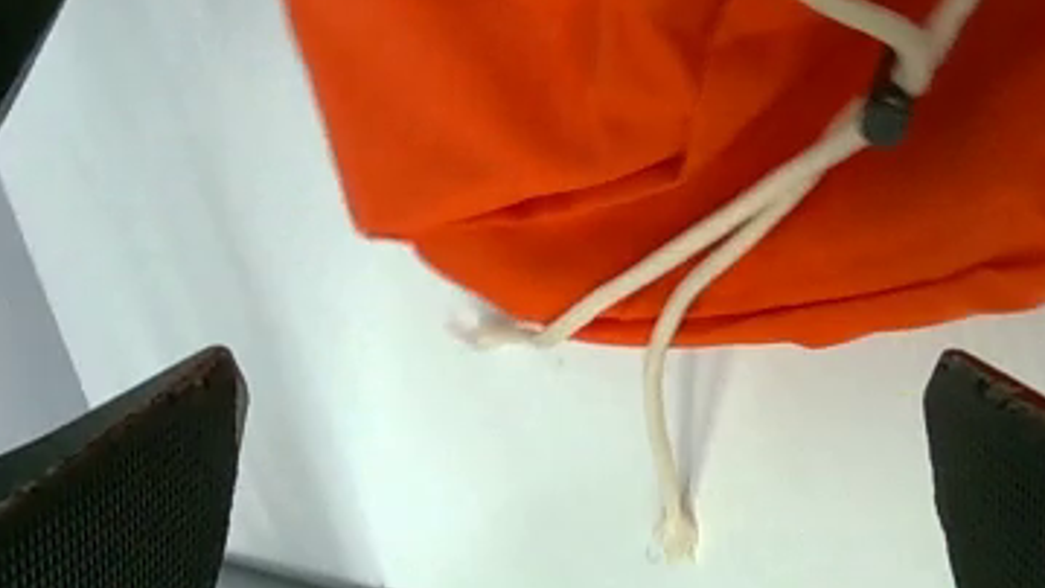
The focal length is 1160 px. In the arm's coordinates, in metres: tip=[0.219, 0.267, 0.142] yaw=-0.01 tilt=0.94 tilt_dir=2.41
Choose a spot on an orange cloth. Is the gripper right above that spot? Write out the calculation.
Orange cloth: pixel (554, 53)
Spot straight below the gripper: (1040, 303)
Offset right in the image ≈ -0.116 m
Offset up in the image ≈ 0.042 m
Image right, in the arm's axes = (cos(yaw), sin(yaw)) = (cos(-0.01), sin(-0.01)) = (1.000, -0.010)
Image up, in the arm's axes = (-sin(yaw), cos(yaw)) = (0.010, 1.000)
Move = offset right × image right + offset up × image up = -0.116 × (1.000, -0.010) + 0.042 × (0.010, 1.000) = (-0.116, 0.043) m
Target = tip + move = (0.219, 0.267) + (-0.116, 0.043) = (0.103, 0.310) m
Length of the move = √((-0.116)² + 0.043²) = 0.124 m
Lined up (within 0.02 m)? 0.124 ≥ 0.02, so no
